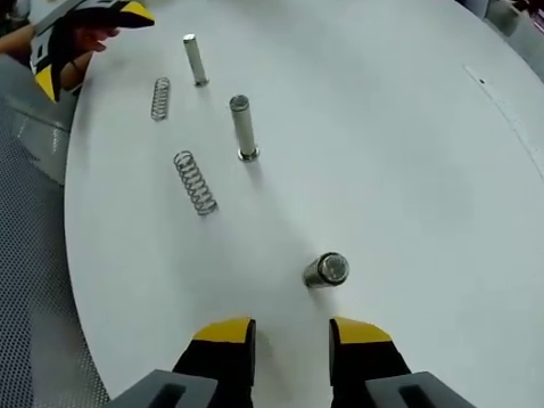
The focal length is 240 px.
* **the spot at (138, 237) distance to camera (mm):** 162
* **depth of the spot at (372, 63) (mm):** 236
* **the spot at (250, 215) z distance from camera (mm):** 166
